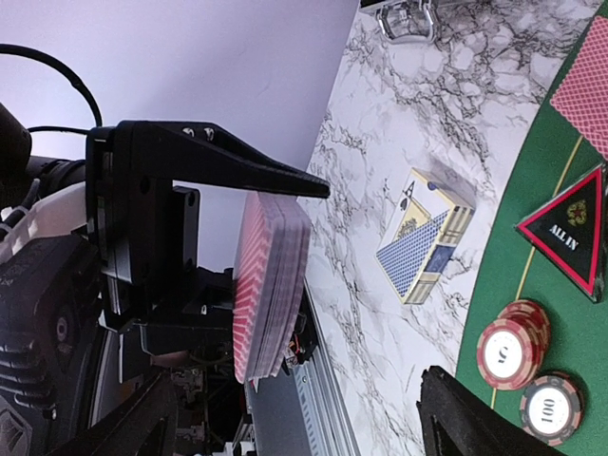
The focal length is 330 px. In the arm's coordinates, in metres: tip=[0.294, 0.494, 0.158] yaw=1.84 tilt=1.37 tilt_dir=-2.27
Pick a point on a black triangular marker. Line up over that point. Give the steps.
Black triangular marker: pixel (564, 228)
Where the gripper would land: (299, 391)
Offset right in the picture ≈ 0.039 m
Offset up in the picture ≈ 0.060 m
Picture right, in the arm's axes = (cos(yaw), sin(yaw)) = (cos(1.84), sin(1.84)) = (-0.266, 0.964)
Picture up, in the arm's axes = (-sin(yaw), cos(yaw)) = (-0.964, -0.266)
Move = offset right × picture right + offset up × picture up = 0.039 × (-0.266, 0.964) + 0.060 × (-0.964, -0.266) = (-0.068, 0.022) m
Target = tip + move = (0.294, 0.494) + (-0.068, 0.022) = (0.226, 0.516) m
Distance to move = √((-0.068)² + 0.022²) = 0.071 m
Lined up already (within 0.02 m)? 0.071 ≥ 0.02, so no
